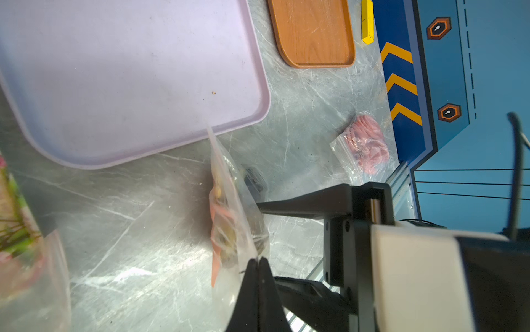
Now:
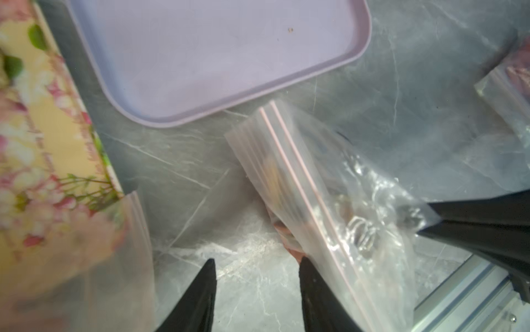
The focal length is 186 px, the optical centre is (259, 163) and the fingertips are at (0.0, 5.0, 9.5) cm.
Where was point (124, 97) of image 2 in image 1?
[46, 137]
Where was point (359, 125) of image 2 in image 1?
[261, 165]
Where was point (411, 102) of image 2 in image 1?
[296, 151]
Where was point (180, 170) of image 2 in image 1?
[104, 204]
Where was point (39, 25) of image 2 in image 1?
out of view
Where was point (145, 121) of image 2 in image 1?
[69, 163]
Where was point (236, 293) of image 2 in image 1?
[153, 308]
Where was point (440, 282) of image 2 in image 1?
[309, 273]
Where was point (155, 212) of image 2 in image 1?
[73, 245]
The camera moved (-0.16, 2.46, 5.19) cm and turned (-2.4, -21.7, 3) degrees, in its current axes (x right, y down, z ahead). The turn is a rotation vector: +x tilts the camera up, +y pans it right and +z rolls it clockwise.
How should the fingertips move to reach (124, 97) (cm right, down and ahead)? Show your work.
In image 1: (46, 137)
Lens distortion: small
Without the rotation = (46, 137) rotated by (2.4, 21.7, -3) degrees = (162, 144)
Parallax in y = 144 - 97 = 47 px
Pixels from centre = 144 - 163 = -19 px
Depth = (focal length * move down - pixels from centre * move ahead) / parallax = (186 * 2.46 - (-19) * 5.19) / 47 = (457.56 - (-98.61)) / 47 = 556.17 / 47 = 11.8 cm
Right of the camera: about -8.5 cm
Down from the camera: about -3.9 cm
From the fingertips = (right, down, depth) - fingertips = (-8.5, -3.9, 11.8) - (0.0, 5.0, 9.5) = (-8.5, -8.9, 2.3) cm
Between the fingers? no
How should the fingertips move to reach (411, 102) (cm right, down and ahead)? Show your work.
In image 1: (296, 151)
Lens distortion: small, but non-square pixels can throw off triangulation
Estimated depth: about 19.6 cm
Right of the camera: about 16.1 cm
Down from the camera: about -5.9 cm
From the fingertips = (right, down, depth) - fingertips = (16.1, -5.9, 19.6) - (0.0, 5.0, 9.5) = (16.1, -10.9, 10.1) cm
Between the fingers? no
